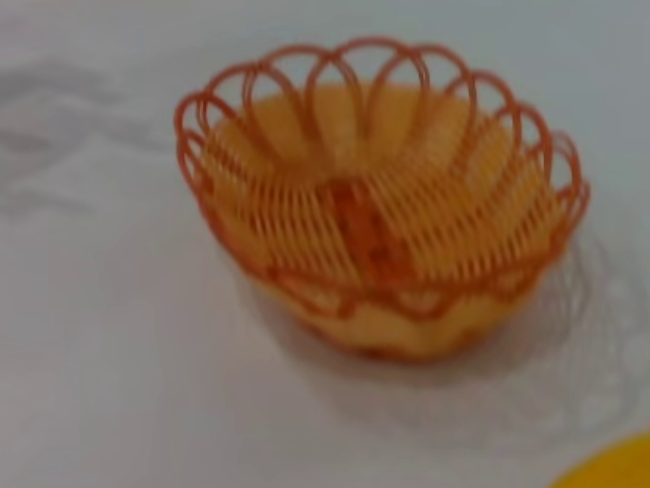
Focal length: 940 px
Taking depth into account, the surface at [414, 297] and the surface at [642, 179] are 15.8 centimeters apart.
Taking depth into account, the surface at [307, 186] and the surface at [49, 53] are 23.5 centimeters apart.
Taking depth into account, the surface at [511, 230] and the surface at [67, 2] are 39.8 centimeters apart.
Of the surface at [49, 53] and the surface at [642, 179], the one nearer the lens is the surface at [642, 179].
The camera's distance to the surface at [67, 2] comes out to 60.5 centimeters.
